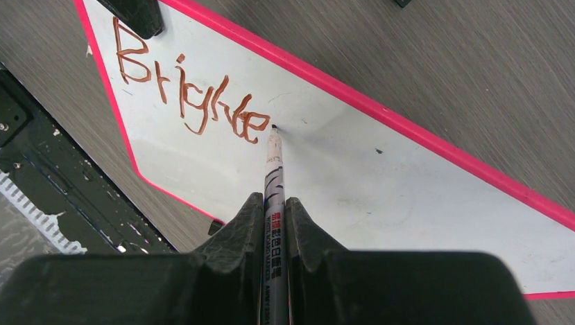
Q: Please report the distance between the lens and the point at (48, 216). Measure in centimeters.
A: 40 centimeters
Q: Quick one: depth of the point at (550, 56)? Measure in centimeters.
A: 35 centimeters
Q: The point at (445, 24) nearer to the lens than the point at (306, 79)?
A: Nope
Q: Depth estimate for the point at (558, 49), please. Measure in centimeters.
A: 35 centimeters
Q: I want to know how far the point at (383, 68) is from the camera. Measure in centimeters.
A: 36 centimeters
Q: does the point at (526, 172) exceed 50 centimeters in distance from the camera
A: Nope
